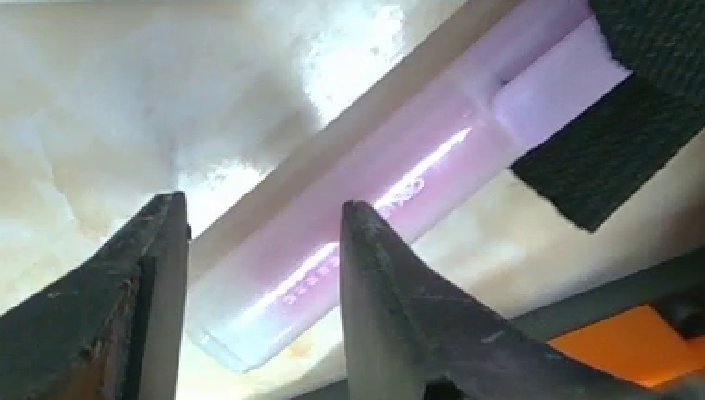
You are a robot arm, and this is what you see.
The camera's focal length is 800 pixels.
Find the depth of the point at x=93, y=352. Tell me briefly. Depth: 7.8 centimetres.
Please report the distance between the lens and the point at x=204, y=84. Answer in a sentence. That's 14.7 centimetres.
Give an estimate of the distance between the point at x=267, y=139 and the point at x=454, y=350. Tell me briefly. About 8.2 centimetres, straight-line.
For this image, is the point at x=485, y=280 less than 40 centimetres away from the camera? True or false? True.
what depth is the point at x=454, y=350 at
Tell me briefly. Maybe 8.3 centimetres.
